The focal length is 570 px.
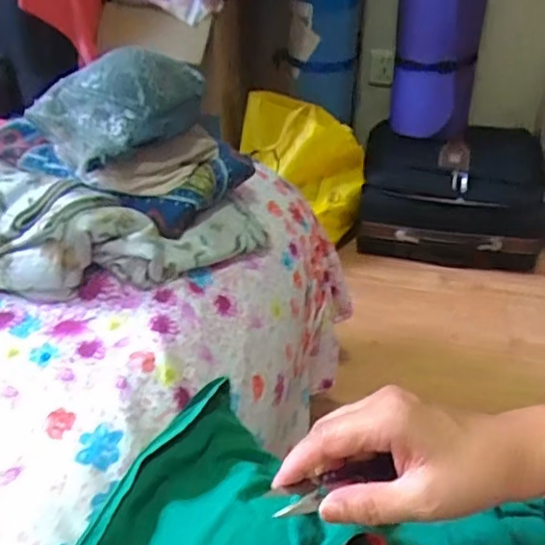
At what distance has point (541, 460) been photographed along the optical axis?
0.308 m

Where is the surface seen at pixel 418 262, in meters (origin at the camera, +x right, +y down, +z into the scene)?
(0.369, -0.026, 1.442)

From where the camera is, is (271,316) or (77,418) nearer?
(77,418)

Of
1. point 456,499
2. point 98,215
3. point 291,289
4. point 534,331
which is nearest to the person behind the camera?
point 456,499

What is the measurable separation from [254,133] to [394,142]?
35.2cm

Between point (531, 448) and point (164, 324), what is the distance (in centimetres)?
34.6

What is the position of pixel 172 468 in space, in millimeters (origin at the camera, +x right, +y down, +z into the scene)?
(-80, 157, 458)

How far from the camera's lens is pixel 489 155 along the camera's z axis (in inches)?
56.04

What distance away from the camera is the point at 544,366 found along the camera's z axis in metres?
1.152

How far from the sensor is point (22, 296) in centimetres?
56.8

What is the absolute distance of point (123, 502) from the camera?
1.378ft

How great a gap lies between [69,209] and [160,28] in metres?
0.881

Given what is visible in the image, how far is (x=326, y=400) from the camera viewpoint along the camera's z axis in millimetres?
1080

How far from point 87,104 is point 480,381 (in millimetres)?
908

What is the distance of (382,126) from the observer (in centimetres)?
147.1

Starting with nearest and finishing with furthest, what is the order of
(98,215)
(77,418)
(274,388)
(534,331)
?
(77,418) → (98,215) → (274,388) → (534,331)

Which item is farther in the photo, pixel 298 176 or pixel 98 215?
pixel 298 176

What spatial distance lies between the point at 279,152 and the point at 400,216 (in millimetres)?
337

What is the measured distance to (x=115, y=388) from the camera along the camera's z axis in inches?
19.04

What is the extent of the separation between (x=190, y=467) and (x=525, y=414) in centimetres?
26.6

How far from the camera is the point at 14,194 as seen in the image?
0.604 meters

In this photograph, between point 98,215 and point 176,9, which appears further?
point 176,9

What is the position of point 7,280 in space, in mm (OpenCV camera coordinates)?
(-264, 8, 569)
